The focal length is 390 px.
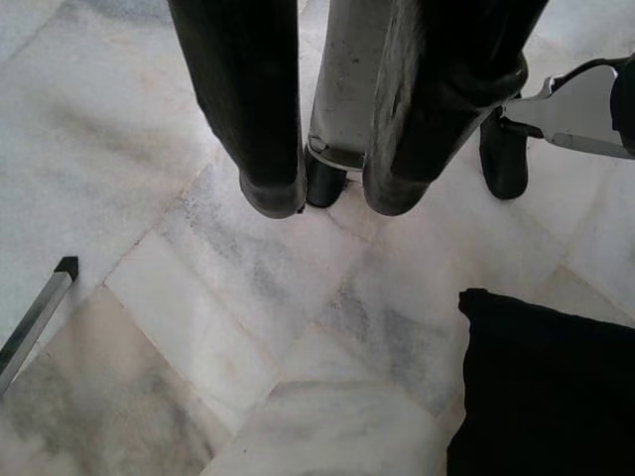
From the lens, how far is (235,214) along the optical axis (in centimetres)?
60.4

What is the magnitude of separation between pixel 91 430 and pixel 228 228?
36.9 centimetres

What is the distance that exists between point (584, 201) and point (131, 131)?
2.408 feet

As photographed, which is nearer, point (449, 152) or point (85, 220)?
point (449, 152)

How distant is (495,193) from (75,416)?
731 mm

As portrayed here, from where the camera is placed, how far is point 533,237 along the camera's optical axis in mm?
624

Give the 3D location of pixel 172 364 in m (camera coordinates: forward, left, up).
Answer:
(0.591, 0.224, -0.184)

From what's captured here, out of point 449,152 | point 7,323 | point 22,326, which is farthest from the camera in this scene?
point 7,323

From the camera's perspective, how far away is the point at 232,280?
1.968 feet

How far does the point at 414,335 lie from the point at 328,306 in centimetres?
14.2

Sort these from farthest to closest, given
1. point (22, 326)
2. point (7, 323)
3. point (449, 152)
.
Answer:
point (7, 323) > point (22, 326) > point (449, 152)

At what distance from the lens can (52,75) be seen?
589 mm

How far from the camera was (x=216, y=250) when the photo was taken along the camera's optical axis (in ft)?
1.969

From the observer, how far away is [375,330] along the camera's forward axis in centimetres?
60.9

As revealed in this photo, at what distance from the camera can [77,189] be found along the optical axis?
58.9cm

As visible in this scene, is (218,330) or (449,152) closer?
(449,152)

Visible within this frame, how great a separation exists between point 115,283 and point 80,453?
0.861 feet

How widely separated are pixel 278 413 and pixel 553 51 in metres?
0.729

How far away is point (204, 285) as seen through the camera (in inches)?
23.51

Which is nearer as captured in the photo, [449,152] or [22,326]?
[449,152]

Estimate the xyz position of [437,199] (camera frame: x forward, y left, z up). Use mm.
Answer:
(619, -188, 71)

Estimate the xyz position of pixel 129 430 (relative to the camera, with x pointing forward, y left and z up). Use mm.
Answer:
(585, 288, -284)

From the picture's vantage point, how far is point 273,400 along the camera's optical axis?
598 millimetres
